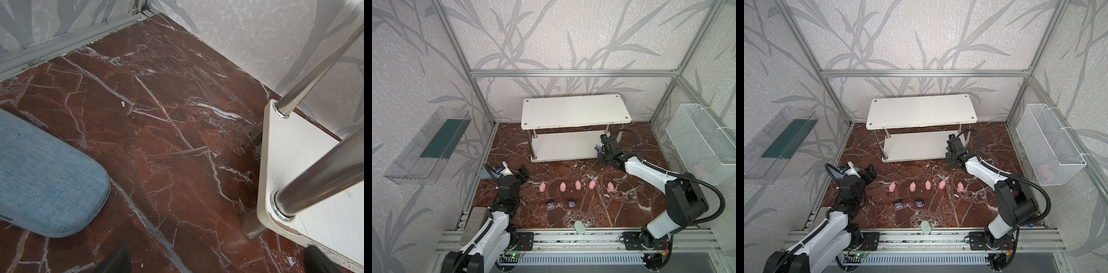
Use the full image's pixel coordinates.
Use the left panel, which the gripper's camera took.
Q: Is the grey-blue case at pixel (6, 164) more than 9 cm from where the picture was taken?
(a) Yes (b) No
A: a
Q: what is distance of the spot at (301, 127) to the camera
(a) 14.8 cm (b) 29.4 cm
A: b
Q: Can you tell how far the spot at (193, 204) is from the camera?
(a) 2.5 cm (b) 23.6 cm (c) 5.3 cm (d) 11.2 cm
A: b
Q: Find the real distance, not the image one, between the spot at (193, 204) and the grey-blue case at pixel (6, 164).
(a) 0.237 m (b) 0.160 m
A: b
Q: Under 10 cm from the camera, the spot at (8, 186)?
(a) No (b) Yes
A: a
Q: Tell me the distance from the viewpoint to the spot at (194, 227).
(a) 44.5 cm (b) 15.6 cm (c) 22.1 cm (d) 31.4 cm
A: c
